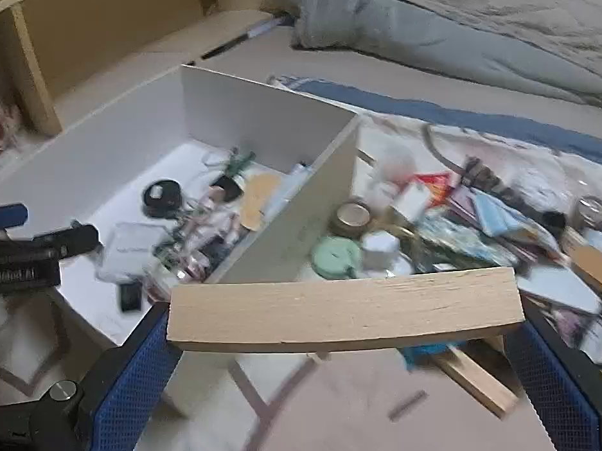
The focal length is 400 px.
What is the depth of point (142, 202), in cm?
43.4
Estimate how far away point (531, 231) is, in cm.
30.8
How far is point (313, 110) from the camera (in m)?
0.418
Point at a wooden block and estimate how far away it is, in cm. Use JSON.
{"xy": [362, 314], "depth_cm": 9.8}
